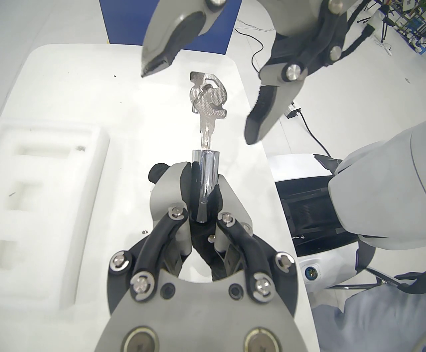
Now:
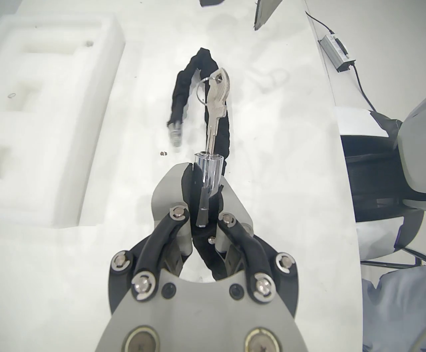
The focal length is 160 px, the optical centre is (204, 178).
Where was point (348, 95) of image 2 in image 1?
[298, 137]
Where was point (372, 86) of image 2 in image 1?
[317, 127]
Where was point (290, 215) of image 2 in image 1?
hidden
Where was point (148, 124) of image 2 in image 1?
[131, 208]
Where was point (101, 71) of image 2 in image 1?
[92, 172]
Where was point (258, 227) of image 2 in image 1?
hidden
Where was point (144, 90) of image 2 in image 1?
[127, 179]
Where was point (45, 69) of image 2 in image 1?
[42, 170]
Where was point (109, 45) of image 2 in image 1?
[98, 149]
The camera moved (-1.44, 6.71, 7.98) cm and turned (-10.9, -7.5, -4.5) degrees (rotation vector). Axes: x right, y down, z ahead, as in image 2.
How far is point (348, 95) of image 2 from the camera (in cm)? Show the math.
In image 1: (298, 137)
Lens distortion: too large to triangulate
Depth: about 103.4 cm
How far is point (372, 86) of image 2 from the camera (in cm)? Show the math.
In image 1: (317, 127)
Lens distortion: too large to triangulate
Depth: about 107.9 cm
